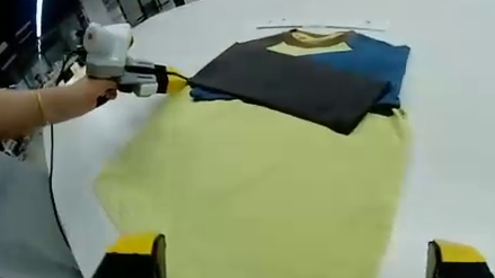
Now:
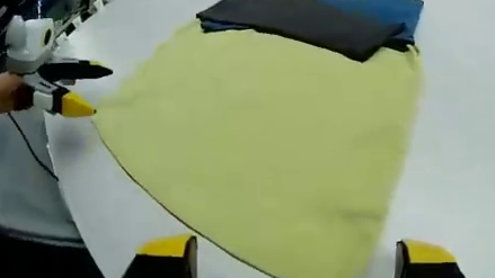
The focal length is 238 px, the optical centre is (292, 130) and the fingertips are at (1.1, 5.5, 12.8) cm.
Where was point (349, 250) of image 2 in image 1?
out of view
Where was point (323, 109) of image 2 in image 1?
[307, 192]
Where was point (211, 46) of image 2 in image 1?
[200, 121]
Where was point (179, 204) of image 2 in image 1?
out of view
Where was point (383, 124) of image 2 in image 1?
[371, 205]
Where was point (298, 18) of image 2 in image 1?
[283, 85]
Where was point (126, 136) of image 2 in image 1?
[127, 213]
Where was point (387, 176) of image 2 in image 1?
[371, 257]
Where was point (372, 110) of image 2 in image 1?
[356, 190]
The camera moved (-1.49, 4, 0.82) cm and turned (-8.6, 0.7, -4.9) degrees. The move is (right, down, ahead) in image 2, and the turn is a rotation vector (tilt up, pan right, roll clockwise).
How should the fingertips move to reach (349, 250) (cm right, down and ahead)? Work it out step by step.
Same point in image 1: out of view, so can't triangulate
Depth ≈ 11.7 cm
Right of the camera ≈ 3.2 cm
Down from the camera ≈ 6.6 cm
From the fingertips = (right, down, depth) − fingertips = (3.2, 6.6, 11.7) − (1.1, 5.5, 12.8) = (2.1, 1.1, -1.1) cm
If I closed now, would that point be between the fingertips? maybe
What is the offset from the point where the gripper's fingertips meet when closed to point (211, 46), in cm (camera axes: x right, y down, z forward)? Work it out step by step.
Same point in image 1: (200, 121)
Lens distortion: too large to triangulate
Depth ≈ 27.2 cm
Right of the camera ≈ -10.1 cm
Down from the camera ≈ -10.5 cm
From the fingertips = (right, down, depth) − fingertips = (-10.1, -10.5, 27.2) − (1.1, 5.5, 12.8) = (-11.2, -16.0, 14.4) cm
If I closed now, would that point be between the fingertips? no
